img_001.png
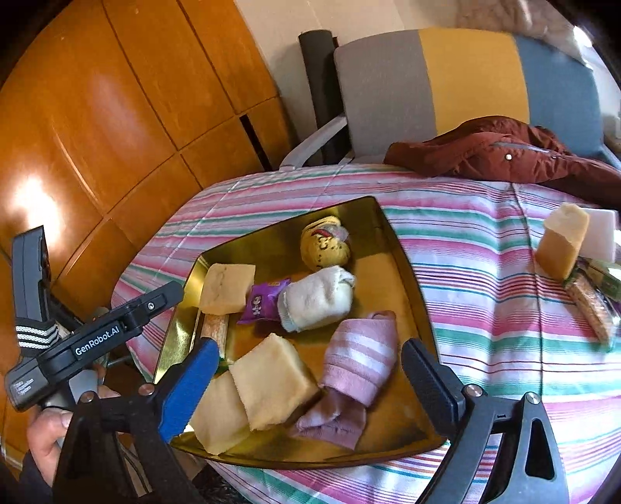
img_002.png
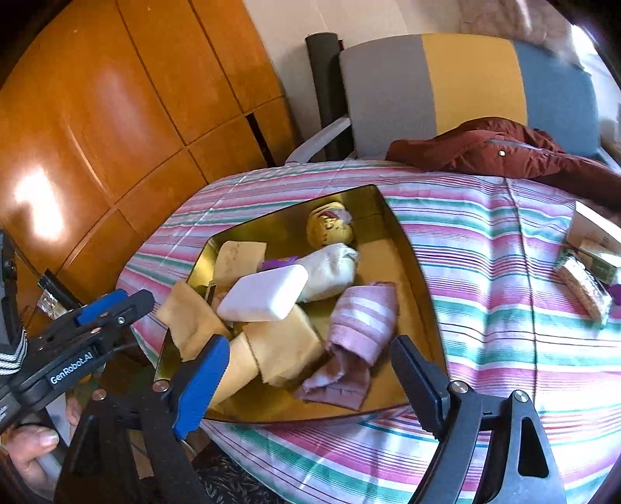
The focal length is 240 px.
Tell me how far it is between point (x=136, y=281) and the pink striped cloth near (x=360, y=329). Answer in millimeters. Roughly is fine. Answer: 572 mm
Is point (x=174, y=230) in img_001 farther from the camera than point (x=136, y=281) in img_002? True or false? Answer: True
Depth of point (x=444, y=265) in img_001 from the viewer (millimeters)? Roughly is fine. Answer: 237 mm
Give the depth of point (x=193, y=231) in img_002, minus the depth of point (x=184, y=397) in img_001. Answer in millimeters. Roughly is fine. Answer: 463 mm
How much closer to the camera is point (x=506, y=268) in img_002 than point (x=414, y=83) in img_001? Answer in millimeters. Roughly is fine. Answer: 396 mm
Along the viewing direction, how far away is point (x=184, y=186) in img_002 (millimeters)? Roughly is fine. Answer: 852 mm
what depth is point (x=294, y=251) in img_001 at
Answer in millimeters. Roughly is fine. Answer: 342 mm
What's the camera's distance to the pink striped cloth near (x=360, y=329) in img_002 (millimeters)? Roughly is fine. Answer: 182 mm
